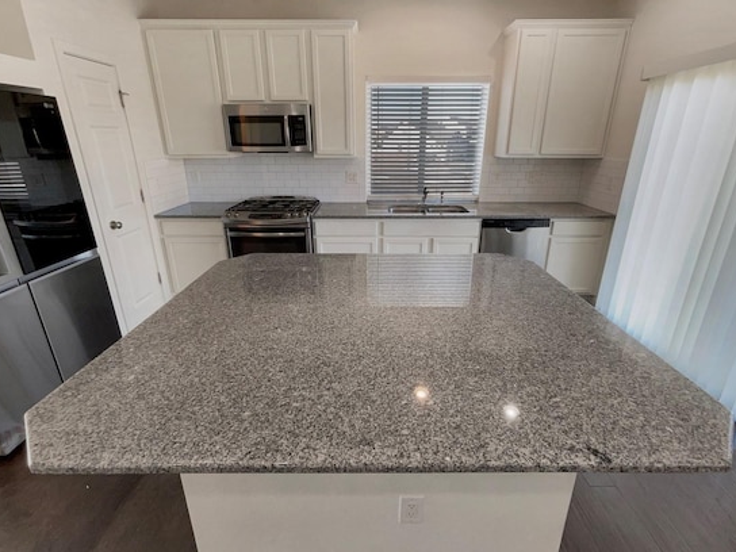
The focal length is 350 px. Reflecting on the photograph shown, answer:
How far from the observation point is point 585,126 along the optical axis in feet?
9.63

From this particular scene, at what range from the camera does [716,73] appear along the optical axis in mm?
1882

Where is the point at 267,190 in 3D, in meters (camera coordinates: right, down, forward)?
(-1.02, -0.88, 3.50)

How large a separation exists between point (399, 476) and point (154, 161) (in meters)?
3.19

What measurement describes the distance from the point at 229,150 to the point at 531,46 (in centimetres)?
271

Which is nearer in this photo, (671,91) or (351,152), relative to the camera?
(671,91)

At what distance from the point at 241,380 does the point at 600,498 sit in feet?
5.56

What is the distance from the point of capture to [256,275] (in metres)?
1.64

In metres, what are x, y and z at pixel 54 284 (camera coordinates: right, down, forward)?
(-1.76, 0.04, 2.00)

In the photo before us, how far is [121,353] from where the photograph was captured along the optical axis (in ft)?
3.47

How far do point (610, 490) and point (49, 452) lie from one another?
2.08 metres

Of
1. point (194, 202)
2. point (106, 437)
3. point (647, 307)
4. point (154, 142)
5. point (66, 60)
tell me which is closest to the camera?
point (106, 437)

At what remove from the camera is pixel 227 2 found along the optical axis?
2.97 metres

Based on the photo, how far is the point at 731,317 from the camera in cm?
191

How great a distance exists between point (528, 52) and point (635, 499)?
3083 millimetres

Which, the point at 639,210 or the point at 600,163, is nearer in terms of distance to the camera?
the point at 639,210

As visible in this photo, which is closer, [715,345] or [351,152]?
[715,345]

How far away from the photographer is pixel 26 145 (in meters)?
1.74

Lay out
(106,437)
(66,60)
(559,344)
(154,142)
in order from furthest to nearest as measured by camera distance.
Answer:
(154,142) > (66,60) > (559,344) > (106,437)

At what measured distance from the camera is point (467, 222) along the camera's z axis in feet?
9.79

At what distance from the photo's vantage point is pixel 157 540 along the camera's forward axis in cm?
147

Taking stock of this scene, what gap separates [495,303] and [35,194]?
2.31 m

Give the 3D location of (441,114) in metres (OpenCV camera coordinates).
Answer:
(0.72, -1.58, 3.31)
